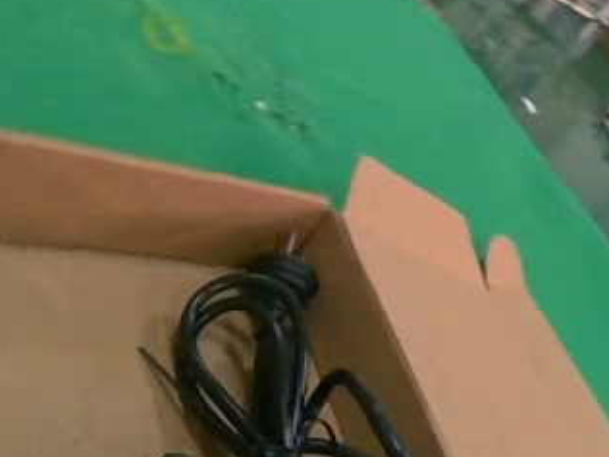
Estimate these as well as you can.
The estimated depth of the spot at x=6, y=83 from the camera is 0.412 meters.
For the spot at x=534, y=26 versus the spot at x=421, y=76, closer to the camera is the spot at x=421, y=76.
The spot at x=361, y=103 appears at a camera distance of 0.625 meters.
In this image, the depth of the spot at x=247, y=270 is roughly 0.374 meters.
